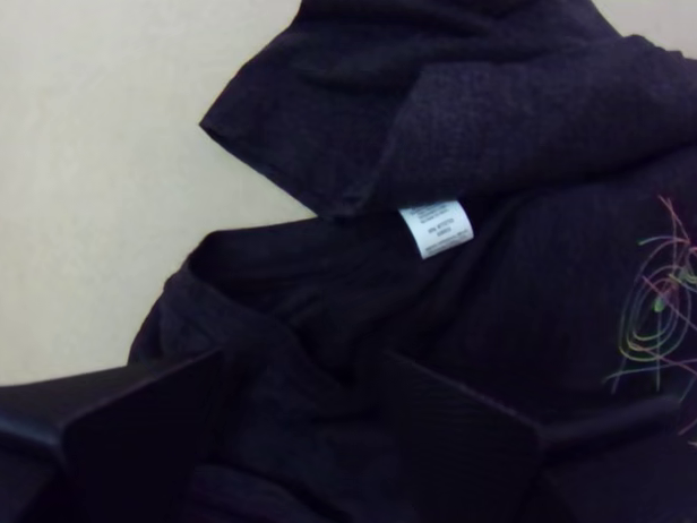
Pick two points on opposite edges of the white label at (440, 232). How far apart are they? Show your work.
Real size ≈ 1.5 cm
Edges: (429, 205), (448, 249)
Apparent size = √((448 - 429)² + (249 - 205)²) = 48 px
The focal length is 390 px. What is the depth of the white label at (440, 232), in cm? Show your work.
Depth = focal length × real size / apparent size = 390 × 1.5 / 48 = 12.2 cm
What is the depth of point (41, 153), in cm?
18.4
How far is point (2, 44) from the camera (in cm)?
19.7
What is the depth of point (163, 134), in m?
0.165
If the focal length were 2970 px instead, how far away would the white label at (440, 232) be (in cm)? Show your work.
Depth = focal length × real size / apparent size = 2970 × 1.5 / 48 = 92.8 cm
